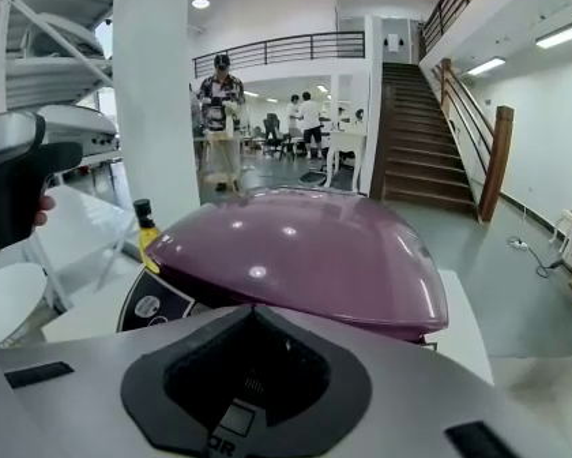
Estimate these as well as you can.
Tell me if pixel (x=298, y=151) is nearer to the camera than 8 m. True or false?

True.

Tell me if the staircase at (x=422, y=154) is nearer to the camera than 1.2 m. True or false?

False.

Tell me if pixel (x=237, y=53) is nearer to the camera than 11 m. True or false?

True.

Tell me if pixel (x=195, y=21) is nearer to the camera than 3 m. True or false?

False.

Tell me if pixel (x=298, y=143) is nearer to the camera than 6.6 m. True or false?

True.

